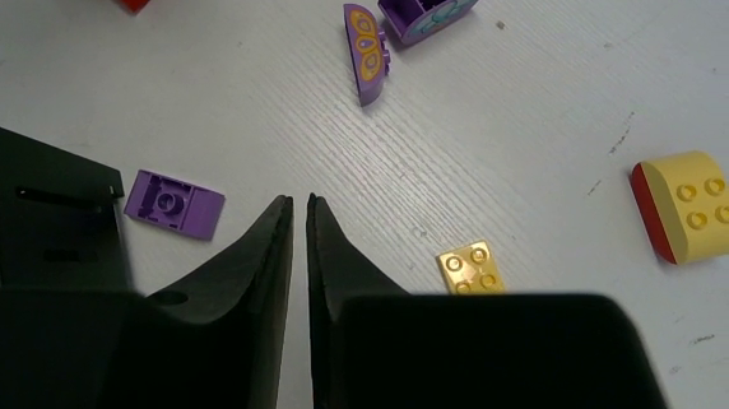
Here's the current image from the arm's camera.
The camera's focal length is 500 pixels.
Tell me whether the black box near 4,210 is left or right of the end effector. The black box near 4,210? left.
How far should the end effector advance along its axis to be level with the black box near 4,210 in centimetres? No need to be exact. Around 4 centimeters to go.
